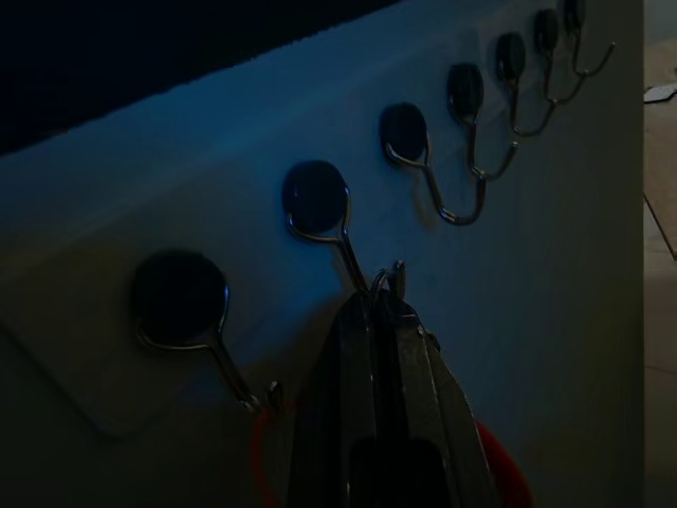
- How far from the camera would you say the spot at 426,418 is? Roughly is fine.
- 0.07 m
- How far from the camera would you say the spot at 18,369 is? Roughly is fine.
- 0.07 m
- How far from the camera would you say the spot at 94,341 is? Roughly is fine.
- 0.08 m
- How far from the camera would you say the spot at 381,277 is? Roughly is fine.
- 0.12 m
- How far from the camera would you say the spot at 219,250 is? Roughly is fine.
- 0.09 m
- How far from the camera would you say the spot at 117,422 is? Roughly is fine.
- 0.08 m
